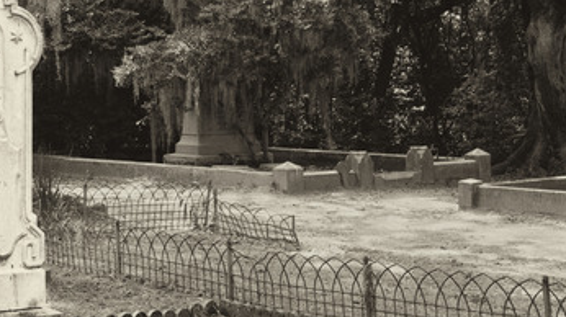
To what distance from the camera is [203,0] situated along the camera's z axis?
24.9 m

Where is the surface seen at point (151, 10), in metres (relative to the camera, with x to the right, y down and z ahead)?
(-2.90, -3.26, 27.19)

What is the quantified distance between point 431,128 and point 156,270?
21.2 meters

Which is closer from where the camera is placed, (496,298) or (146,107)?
(496,298)

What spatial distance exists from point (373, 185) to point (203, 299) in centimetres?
1213

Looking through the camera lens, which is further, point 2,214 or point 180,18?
point 180,18

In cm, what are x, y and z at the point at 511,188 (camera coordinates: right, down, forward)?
(342, 45, 1865)

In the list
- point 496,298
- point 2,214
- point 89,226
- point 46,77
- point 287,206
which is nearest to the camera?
point 2,214

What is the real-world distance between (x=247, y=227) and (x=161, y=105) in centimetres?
942

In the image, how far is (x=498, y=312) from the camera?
10.3 m

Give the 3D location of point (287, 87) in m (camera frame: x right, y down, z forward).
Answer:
(0.08, -1.43, 24.88)

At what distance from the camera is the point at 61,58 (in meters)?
27.9

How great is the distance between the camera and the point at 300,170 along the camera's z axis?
70.5ft

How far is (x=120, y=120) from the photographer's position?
2919 centimetres

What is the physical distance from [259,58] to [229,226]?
320 inches

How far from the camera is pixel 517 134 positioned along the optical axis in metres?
27.6

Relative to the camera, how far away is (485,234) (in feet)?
52.3

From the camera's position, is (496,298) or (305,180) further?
(305,180)

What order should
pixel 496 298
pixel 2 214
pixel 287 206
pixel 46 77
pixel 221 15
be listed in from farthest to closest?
pixel 46 77, pixel 221 15, pixel 287 206, pixel 496 298, pixel 2 214

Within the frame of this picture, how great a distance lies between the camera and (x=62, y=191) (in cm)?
1994

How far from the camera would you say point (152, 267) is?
501 inches

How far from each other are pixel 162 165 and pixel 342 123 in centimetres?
832

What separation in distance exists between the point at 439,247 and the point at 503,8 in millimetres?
13735
